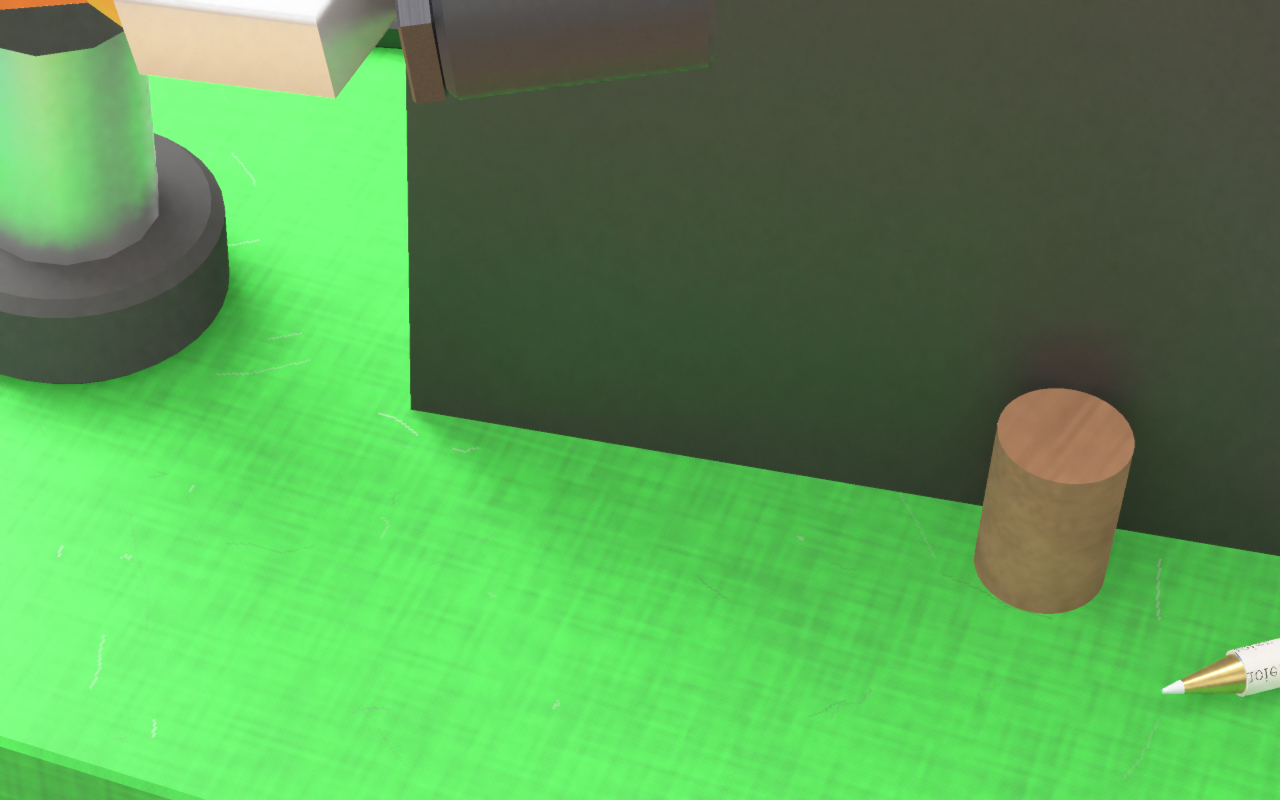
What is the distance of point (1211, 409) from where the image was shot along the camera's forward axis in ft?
2.71

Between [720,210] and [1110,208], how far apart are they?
0.356 ft

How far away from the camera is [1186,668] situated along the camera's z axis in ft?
2.71

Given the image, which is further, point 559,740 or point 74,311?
point 74,311

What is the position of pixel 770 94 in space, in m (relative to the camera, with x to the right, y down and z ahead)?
(0.035, -0.083, 0.781)

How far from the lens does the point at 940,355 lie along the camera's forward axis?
2.732 feet

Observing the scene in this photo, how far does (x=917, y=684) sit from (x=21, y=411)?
28.5 centimetres

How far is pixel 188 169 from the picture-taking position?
0.91 metres

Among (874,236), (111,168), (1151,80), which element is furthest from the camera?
(111,168)

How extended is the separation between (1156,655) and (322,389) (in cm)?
26.6

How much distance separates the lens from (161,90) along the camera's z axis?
1.00 m

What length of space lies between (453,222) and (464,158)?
0.02 m

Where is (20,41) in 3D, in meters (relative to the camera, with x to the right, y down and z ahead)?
(-0.172, -0.100, 0.804)

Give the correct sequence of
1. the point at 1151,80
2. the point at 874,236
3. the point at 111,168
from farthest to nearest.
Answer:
the point at 111,168
the point at 874,236
the point at 1151,80

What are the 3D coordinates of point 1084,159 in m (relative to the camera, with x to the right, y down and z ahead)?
(0.119, -0.065, 0.776)

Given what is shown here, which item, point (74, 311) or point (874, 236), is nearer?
point (874, 236)

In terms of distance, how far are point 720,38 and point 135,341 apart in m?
0.22

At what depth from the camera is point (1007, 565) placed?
83.2 cm

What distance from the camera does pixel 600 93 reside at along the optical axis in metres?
0.79

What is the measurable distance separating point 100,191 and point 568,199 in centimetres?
14.8

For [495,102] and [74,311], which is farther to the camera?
[74,311]

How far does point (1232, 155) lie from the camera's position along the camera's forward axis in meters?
0.77

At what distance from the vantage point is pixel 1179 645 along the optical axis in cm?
83.3
